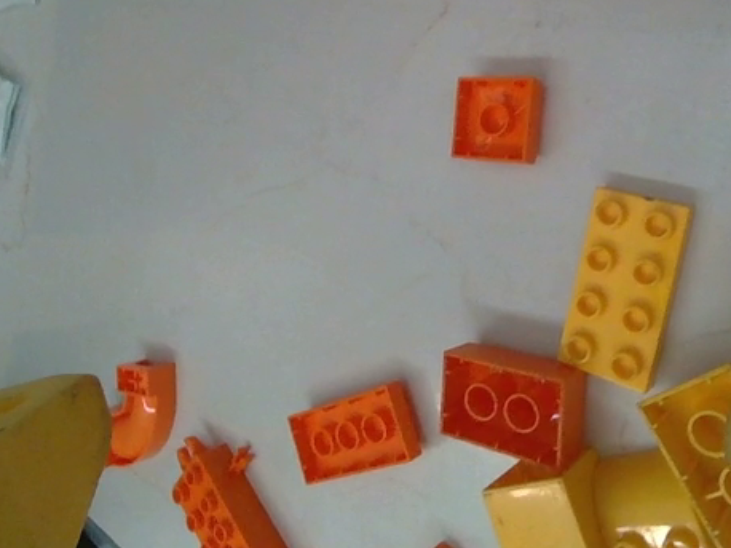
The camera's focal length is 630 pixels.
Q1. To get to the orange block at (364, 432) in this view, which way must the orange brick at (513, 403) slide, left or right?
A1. Left

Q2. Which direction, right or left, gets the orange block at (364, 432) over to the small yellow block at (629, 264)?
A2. Right

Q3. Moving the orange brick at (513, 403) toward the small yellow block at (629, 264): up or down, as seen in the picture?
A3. Up

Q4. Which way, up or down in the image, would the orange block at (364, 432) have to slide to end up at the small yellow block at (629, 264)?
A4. Up

